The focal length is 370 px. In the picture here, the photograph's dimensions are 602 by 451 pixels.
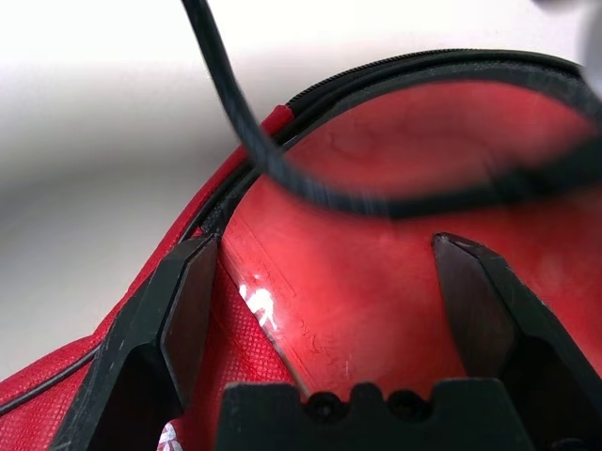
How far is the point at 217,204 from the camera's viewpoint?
135mm

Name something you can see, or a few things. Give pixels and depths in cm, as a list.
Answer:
- ping-pong paddle [375,290]: 12.3 cm

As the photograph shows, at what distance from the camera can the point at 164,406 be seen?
8.4 centimetres

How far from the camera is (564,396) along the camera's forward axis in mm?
69

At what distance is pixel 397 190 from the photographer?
136mm

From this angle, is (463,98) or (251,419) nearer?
(251,419)

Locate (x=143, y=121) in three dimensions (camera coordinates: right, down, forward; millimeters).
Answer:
(-60, -40, 145)

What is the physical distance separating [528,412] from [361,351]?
0.156 ft

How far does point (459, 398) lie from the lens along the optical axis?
0.197 feet

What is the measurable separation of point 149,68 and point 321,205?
0.295 feet

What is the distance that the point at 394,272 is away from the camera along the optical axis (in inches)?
4.95

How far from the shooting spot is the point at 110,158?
0.142 meters

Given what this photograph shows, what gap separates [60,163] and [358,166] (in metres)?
0.113

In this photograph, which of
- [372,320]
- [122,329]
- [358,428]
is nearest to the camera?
[358,428]

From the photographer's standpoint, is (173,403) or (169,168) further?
(169,168)

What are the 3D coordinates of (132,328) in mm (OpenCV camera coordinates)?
(-35, 22, 79)

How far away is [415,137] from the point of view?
5.62 inches

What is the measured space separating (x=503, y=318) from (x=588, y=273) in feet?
0.224
